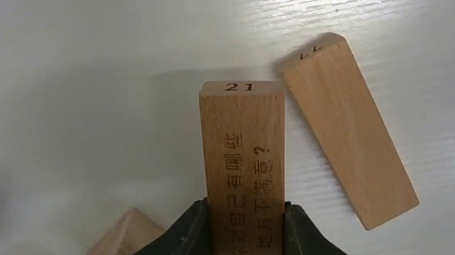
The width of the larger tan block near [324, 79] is 2.4 centimetres.
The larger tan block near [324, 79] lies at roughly 14.5 centimetres from the camera.
